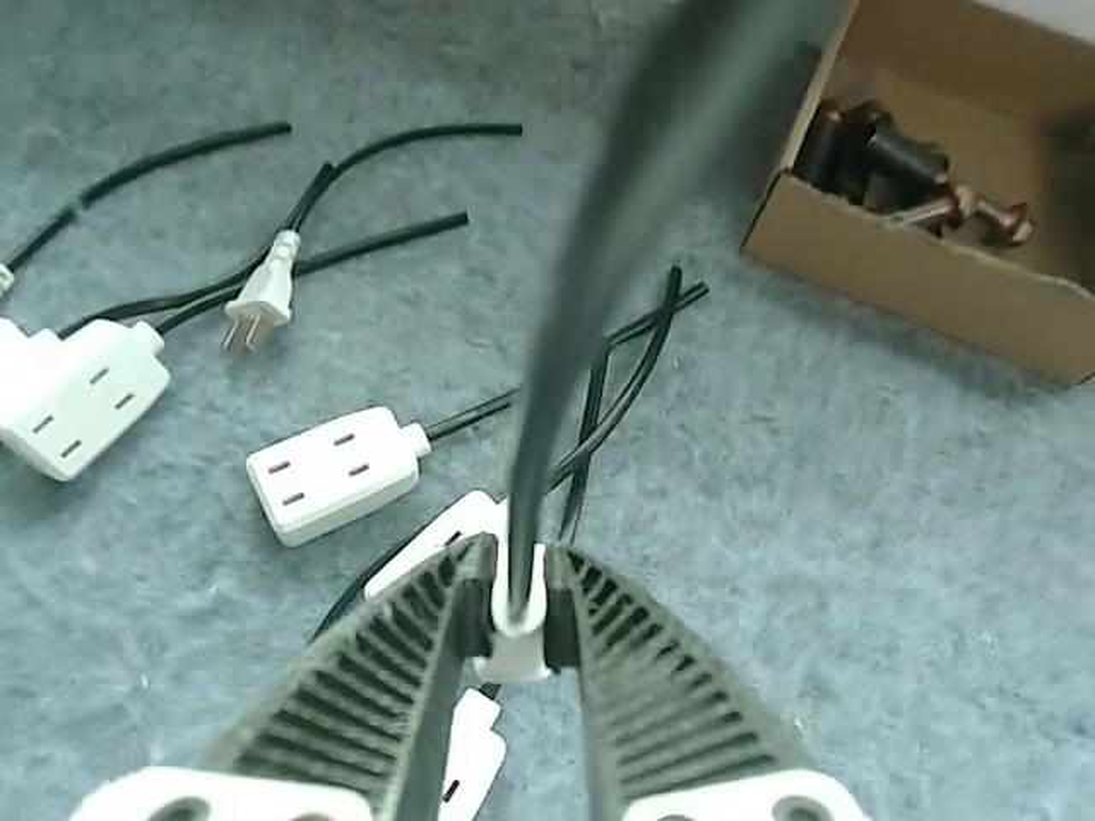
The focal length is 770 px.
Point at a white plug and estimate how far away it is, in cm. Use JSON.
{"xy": [74, 392], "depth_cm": 24.1}
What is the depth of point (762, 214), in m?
0.31
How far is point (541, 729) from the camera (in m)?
0.24
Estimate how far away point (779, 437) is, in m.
0.29
